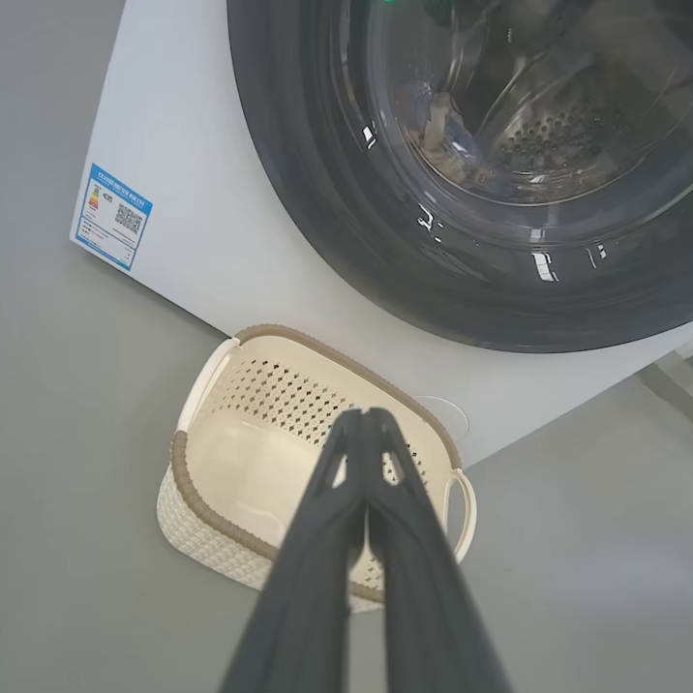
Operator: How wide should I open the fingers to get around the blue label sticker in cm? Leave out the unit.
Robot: 6.6
